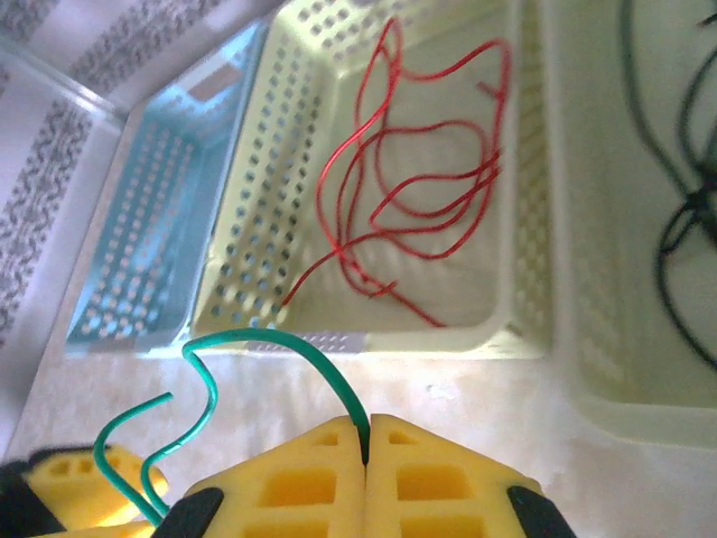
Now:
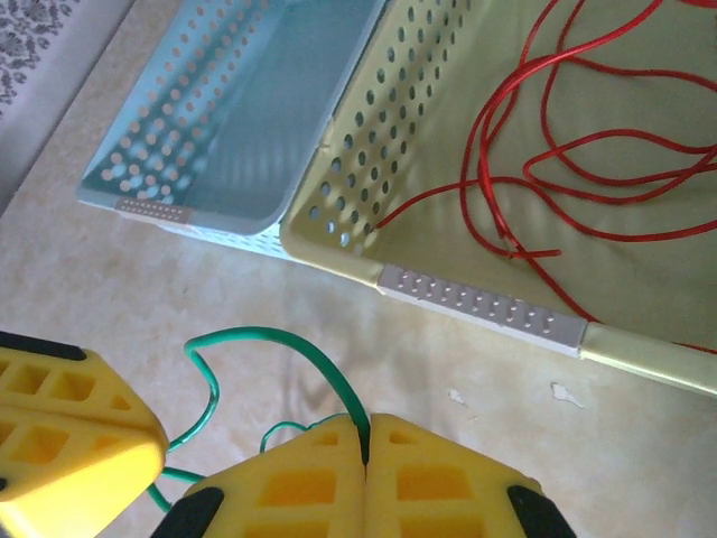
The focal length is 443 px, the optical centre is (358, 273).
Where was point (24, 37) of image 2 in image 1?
[26, 238]
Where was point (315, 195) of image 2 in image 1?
[213, 298]
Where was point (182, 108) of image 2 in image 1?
[137, 257]
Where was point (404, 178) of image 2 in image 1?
[300, 259]
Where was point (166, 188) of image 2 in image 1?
[139, 324]
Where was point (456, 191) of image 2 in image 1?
[336, 257]
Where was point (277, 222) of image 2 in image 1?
[185, 326]
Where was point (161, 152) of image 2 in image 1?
[128, 297]
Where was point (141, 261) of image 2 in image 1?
[135, 390]
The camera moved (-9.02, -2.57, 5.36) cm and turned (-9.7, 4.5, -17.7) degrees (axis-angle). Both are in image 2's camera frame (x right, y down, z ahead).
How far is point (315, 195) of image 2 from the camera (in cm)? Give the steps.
Same point in image 1: (213, 298)
Lens distortion: small
Without the rotation = (213, 298) rotated by (9.7, -4.5, 17.7) degrees = (183, 171)
Shift in x = 183 - 315 = -132 px
Pixels from centre = 183 - 358 = -175 px
Depth = (focal length · move right - pixels from centre · move ahead) / shift = (443 · (-9.02) - (-175) · 5.36) / (-132) = (-3995.86 - (-938)) / (-132) = -3057.86 / (-132) = 23.2 cm
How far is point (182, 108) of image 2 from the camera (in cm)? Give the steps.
Same point in image 1: (137, 257)
Lens distortion: small
Without the rotation = (137, 257) rotated by (9.7, -4.5, 17.7) degrees = (112, 101)
Shift in x = 112 - 182 = -70 px
Pixels from centre = 112 - 358 = -246 px
Depth = (focal length · move right - pixels from centre · move ahead) / shift = (443 · (-9.02) - (-246) · 5.36) / (-70) = (-3995.86 - (-1318.56)) / (-70) = -2677.3 / (-70) = 38.2 cm
